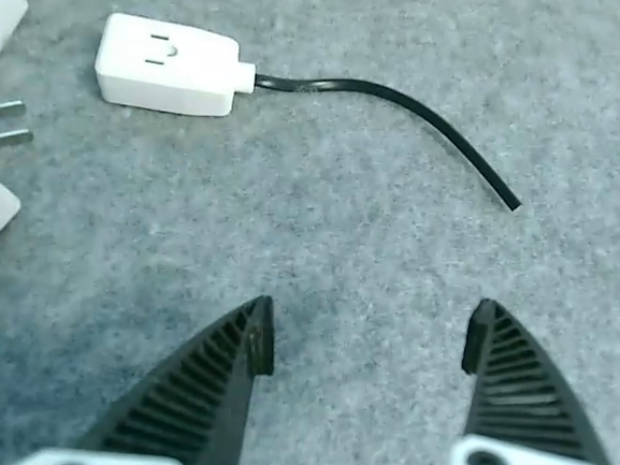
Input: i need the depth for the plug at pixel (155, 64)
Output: approx. 18.4cm
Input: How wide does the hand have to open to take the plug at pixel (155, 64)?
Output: approx. 3.5cm
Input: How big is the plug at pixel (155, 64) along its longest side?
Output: approx. 5.9cm
